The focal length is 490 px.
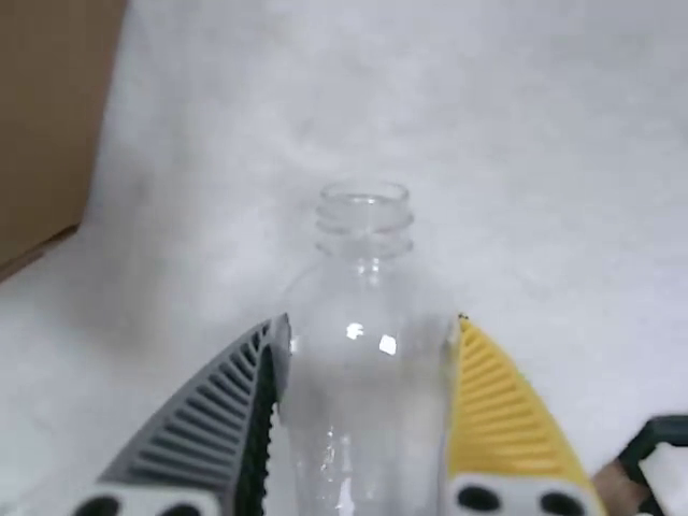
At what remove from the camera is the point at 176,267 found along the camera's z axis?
0.408ft

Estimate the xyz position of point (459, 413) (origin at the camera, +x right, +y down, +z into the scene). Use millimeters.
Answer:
(24, 30, 92)

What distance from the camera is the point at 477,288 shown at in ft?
0.404

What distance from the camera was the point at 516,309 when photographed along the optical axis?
125mm

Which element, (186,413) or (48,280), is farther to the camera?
(48,280)

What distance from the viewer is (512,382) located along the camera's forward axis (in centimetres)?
9.8

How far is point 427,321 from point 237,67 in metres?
0.073

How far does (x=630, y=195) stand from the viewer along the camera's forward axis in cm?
11.3

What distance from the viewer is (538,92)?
10.5 centimetres

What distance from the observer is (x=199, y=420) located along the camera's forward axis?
0.087 metres

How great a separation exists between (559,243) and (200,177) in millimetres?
87

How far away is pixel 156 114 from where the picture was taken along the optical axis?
0.109 metres

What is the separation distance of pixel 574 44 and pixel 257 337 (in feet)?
0.304

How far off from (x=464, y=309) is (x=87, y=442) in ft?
0.396

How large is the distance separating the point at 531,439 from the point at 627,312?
59 millimetres

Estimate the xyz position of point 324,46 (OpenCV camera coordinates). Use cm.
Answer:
(-0.2, -4.4, 10.3)

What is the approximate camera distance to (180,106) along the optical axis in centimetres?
10.8

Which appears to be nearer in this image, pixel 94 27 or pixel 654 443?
pixel 94 27

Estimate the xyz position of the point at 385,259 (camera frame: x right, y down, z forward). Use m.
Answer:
(0.012, 0.001, 0.116)

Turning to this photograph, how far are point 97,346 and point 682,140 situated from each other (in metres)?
0.153
